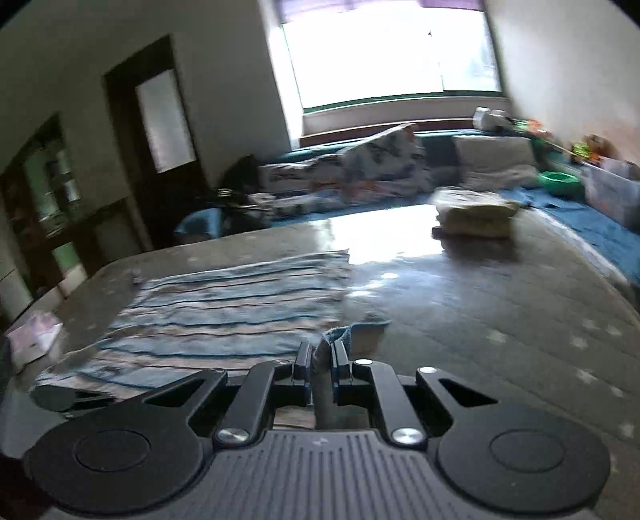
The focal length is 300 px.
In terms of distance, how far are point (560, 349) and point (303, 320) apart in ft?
0.952

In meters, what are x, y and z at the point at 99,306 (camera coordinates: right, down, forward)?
(-0.505, 0.069, 0.535)

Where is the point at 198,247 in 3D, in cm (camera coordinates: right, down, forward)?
(-31.4, -7.3, 71.1)

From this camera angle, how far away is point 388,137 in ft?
5.906

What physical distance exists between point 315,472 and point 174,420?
1.25 inches

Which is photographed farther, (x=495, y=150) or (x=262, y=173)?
(x=262, y=173)

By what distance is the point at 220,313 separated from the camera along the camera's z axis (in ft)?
1.324

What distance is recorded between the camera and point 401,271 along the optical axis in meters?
0.409

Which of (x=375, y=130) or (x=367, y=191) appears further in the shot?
(x=375, y=130)

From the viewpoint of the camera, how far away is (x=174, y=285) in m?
0.516

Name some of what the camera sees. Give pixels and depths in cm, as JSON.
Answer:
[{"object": "garment", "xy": [224, 315], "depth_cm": 39.8}]

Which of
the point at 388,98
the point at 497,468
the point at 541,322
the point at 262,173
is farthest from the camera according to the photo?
the point at 388,98

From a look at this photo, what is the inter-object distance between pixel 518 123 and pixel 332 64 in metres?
1.806

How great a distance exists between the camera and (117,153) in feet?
7.397

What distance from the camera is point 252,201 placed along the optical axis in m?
1.762

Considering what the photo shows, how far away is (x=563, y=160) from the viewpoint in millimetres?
1393

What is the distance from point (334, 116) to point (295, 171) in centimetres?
98.1

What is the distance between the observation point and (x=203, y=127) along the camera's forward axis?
2.098 metres
